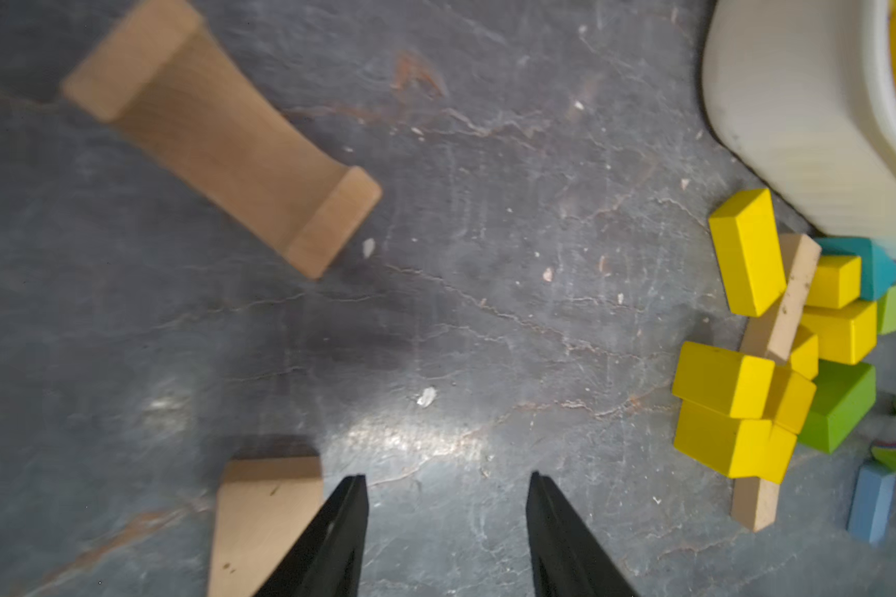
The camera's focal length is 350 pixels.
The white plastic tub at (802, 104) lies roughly 19 centimetres from the fingertips.
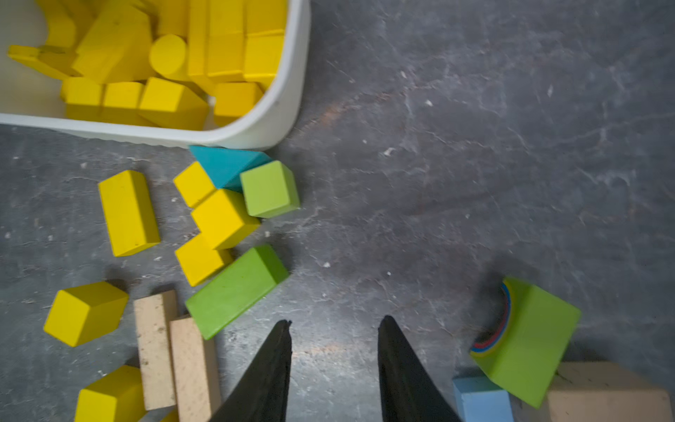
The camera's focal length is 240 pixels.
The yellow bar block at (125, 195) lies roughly 20 centimetres from the fingertips.
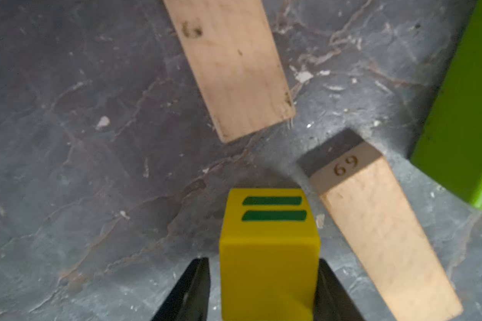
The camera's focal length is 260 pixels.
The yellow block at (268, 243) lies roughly 3 centimetres from the fingertips.
